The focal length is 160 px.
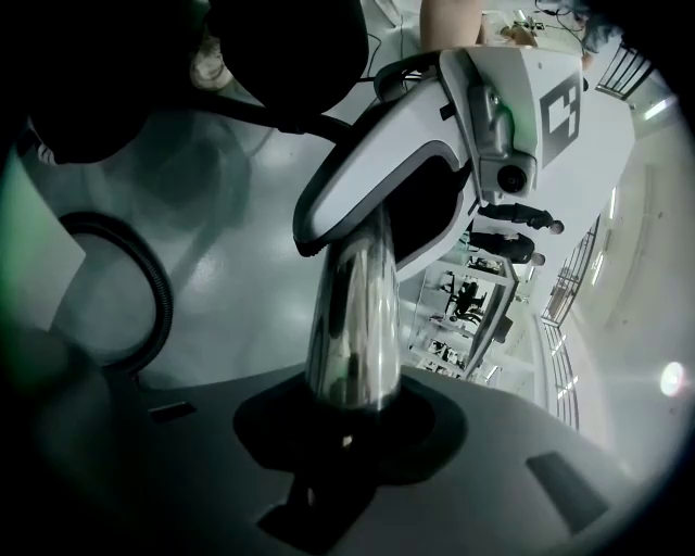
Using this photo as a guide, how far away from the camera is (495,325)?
110.1cm

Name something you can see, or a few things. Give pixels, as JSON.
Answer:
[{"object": "tube", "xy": [353, 315]}, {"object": "hose", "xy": [163, 295]}]

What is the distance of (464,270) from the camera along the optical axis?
122.2cm

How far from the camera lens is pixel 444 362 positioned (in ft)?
5.248
